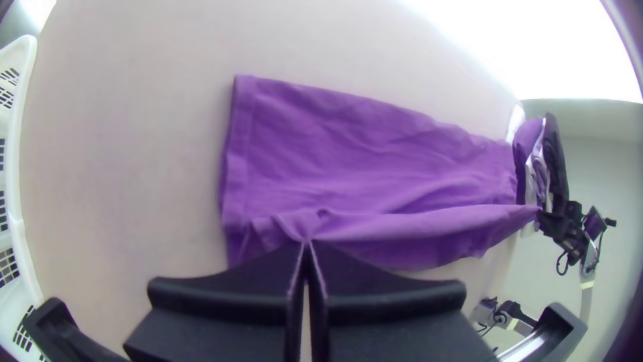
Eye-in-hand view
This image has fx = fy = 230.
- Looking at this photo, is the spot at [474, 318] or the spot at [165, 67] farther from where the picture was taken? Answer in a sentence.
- I'd go with the spot at [474, 318].
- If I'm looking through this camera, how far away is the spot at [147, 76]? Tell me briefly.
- Estimated at 156 mm.
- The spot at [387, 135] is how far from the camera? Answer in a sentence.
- I'd say 248 mm.
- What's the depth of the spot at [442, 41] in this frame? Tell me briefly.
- About 297 mm.
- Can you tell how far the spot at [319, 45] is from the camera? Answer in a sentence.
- It's roughly 215 mm from the lens.
